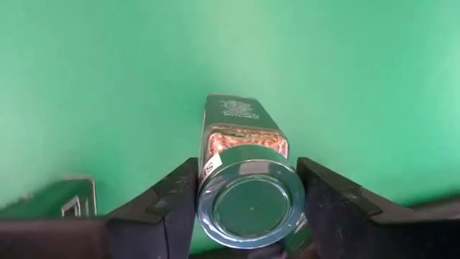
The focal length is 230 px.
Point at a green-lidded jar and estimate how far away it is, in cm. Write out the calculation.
Position in the image: (251, 193)
Edge pixels: (199, 169), (296, 174)
Size in the image = √((296 - 199)² + (174 - 169)²) = 97 px
True size ≈ 3.8 cm
Distance = focal length × true size / size in the image = 230 × 3.8 / 97 = 9.0 cm
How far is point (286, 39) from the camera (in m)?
0.23
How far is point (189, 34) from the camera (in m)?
0.23
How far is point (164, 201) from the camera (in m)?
0.07
